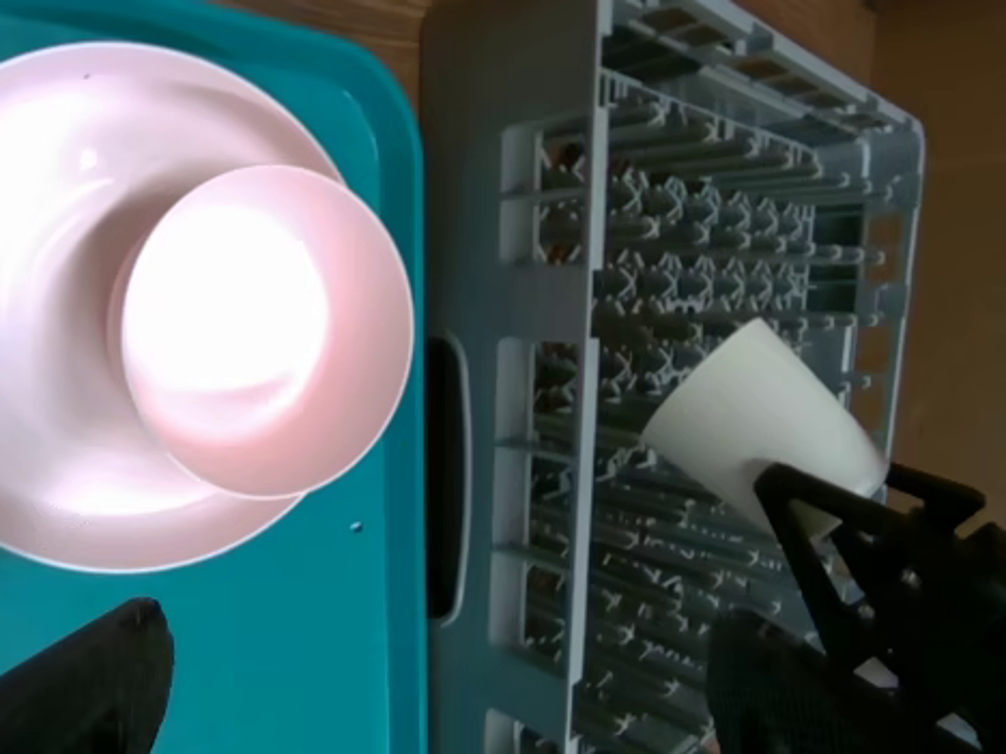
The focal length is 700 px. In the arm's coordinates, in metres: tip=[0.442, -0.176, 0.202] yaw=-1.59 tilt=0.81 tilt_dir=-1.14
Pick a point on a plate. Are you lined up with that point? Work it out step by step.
Plate: pixel (33, 179)
Where the gripper would land, going straight down: (37, 426)
Error right in the image ~ 0.003 m
Error up in the image ~ 0.083 m
Image right, in the arm's axes = (cos(yaw), sin(yaw)) = (cos(-1.59), sin(-1.59)) = (-0.019, -1.000)
Image up, in the arm's axes = (-sin(yaw), cos(yaw)) = (1.000, -0.019)
Move = error right * image right + error up * image up = 0.003 * (-0.019, -1.000) + 0.083 * (1.000, -0.019) = (0.083, -0.005) m
New position = tip + move = (0.442, -0.176) + (0.083, -0.005) = (0.525, -0.181) m
Distance to move = sqrt(0.083**2 + (-0.005)**2) = 0.083 m
Lined up (within 0.02 m)? 0.083 >= 0.02, so no
